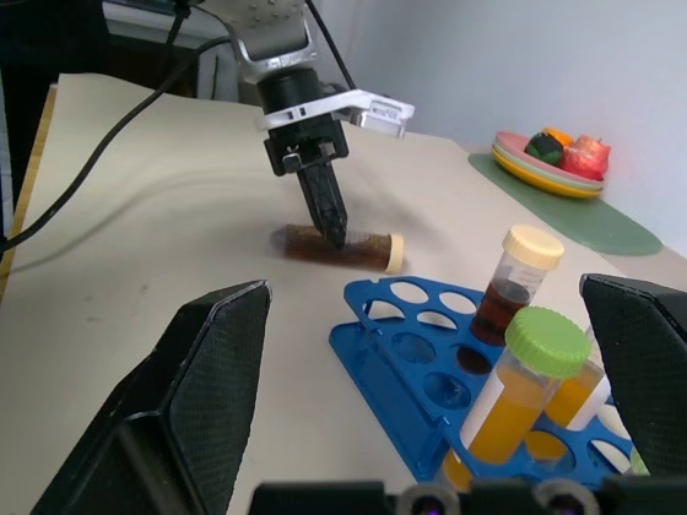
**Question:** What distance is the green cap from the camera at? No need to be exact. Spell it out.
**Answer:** Twenty centimetres

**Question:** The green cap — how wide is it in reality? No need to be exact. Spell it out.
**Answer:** Three centimetres

